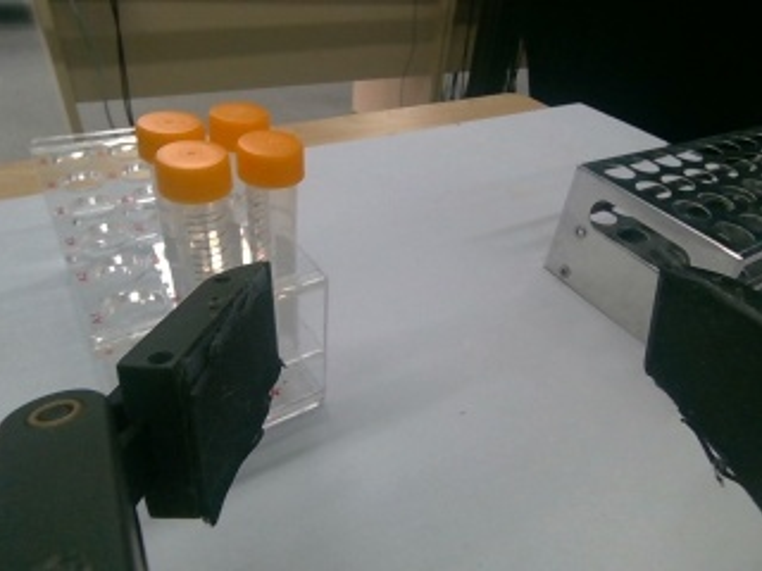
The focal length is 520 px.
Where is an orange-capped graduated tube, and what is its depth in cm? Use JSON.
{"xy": [189, 160], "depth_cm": 14.5}
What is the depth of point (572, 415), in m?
0.242
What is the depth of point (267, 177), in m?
0.158
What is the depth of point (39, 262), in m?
0.286
